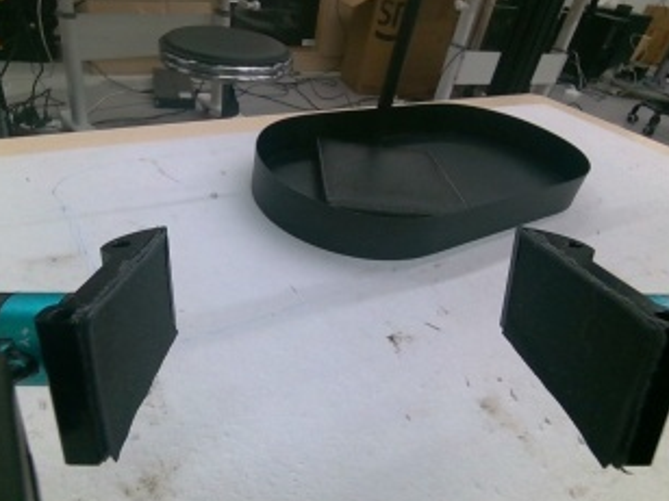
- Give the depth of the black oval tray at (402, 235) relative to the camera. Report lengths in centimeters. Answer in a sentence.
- The distance between the lens and the black oval tray at (402, 235) is 28.1 cm.
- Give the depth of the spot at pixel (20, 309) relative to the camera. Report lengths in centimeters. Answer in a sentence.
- The distance between the lens and the spot at pixel (20, 309) is 7.3 cm.
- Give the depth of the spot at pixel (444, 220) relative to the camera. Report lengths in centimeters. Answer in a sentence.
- The distance between the lens and the spot at pixel (444, 220) is 28.8 cm.
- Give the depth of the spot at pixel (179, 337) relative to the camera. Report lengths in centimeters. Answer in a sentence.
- The distance between the lens and the spot at pixel (179, 337) is 21.1 cm.
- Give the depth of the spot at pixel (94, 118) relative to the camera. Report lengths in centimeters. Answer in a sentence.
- The distance between the lens and the spot at pixel (94, 118) is 182.6 cm.
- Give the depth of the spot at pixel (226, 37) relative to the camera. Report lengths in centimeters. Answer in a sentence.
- The distance between the lens and the spot at pixel (226, 37) is 116.1 cm.
